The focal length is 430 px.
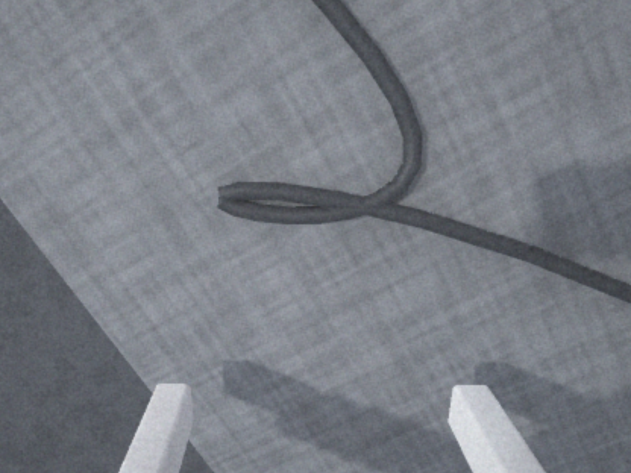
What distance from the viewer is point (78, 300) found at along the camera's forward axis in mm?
144

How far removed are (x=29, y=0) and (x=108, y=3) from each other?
0.073 ft

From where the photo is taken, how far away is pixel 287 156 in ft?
0.431

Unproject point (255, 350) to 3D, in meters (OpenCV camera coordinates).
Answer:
(-0.022, 0.041, 0.152)

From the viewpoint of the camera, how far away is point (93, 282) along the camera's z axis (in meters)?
0.141

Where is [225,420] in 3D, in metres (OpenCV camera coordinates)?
(-0.035, 0.069, 0.161)

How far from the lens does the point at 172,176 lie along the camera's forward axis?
0.131 m

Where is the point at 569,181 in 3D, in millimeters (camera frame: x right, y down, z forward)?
(75, -17, 138)

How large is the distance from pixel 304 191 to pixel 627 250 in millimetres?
104

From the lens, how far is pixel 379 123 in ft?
0.426

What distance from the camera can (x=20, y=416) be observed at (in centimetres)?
15.7

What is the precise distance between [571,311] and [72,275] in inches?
6.58

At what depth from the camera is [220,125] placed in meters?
0.127

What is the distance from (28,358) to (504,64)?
0.604 ft

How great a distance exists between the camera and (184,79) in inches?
4.84

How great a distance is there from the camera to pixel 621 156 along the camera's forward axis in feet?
0.449
